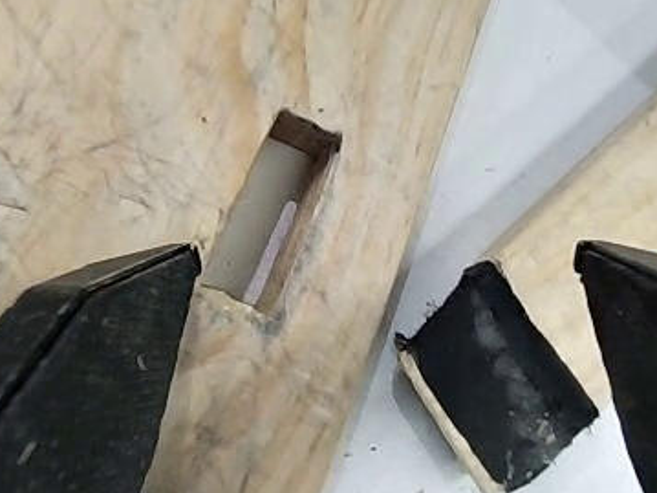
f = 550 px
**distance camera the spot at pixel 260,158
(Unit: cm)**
Close to 11.8 cm.

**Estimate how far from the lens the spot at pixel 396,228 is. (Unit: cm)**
About 11.5 cm.

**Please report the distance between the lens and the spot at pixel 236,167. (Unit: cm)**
Somewhere near 11.3 cm.

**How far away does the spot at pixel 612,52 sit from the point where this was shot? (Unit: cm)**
Around 14.6 cm.

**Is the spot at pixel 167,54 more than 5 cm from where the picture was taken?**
Yes

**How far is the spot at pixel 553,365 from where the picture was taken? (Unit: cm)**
The spot at pixel 553,365 sits about 10.5 cm away.

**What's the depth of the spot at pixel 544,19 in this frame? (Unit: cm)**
I'd say 14.7 cm.

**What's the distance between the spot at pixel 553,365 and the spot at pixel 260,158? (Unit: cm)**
Around 7.2 cm, point to point.

